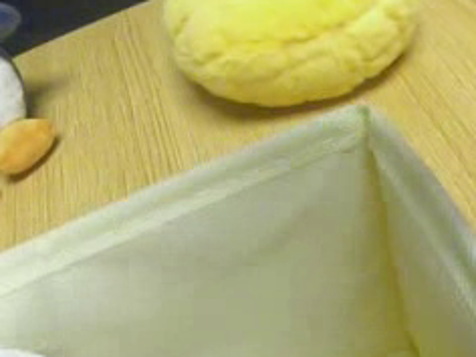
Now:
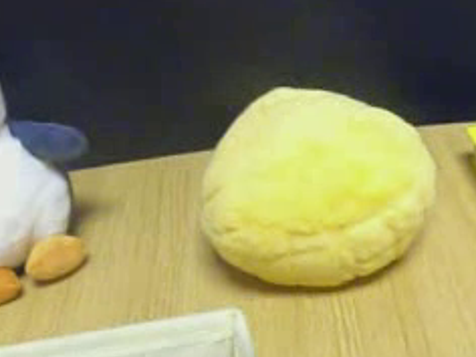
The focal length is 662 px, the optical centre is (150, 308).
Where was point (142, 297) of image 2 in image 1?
[132, 164]
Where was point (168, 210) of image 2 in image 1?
[131, 66]
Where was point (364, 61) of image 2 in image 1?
out of view
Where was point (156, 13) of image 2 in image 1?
out of view
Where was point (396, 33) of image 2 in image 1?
out of view
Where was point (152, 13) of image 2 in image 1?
out of view
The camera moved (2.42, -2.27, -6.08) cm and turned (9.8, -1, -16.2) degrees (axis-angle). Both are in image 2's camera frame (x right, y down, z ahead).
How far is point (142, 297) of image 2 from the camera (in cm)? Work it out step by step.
Match in image 1: (132, 164)
Lens distortion: too large to triangulate
Depth by eye: about 48.9 cm
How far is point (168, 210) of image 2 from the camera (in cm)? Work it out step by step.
Match in image 1: (131, 66)
Lens distortion: too large to triangulate
Depth by eye: about 55.6 cm
